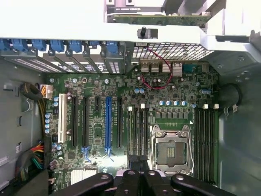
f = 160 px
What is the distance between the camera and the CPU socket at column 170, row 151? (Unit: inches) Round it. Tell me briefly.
Looks like 12 inches.
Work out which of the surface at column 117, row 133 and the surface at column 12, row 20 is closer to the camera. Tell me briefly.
Going with the surface at column 12, row 20.
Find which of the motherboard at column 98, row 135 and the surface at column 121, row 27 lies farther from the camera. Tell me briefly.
The motherboard at column 98, row 135.
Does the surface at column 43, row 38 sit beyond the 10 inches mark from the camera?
No
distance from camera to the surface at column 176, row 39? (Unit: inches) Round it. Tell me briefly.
About 6 inches.
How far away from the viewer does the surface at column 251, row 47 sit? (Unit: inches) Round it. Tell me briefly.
7 inches from the camera.
